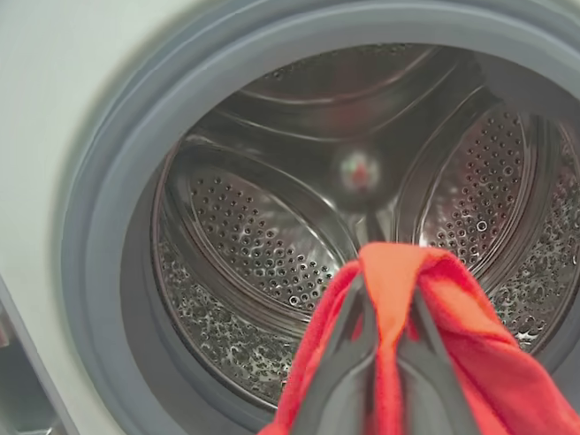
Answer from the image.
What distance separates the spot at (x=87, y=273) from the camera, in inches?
8.6 in
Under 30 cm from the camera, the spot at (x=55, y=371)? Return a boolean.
true
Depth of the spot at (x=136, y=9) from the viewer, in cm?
17.6 cm
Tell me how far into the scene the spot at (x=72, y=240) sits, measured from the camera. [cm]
21.4 cm
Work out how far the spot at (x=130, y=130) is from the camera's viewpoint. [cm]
19.5 cm
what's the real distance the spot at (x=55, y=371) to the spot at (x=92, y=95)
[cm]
14.1 cm
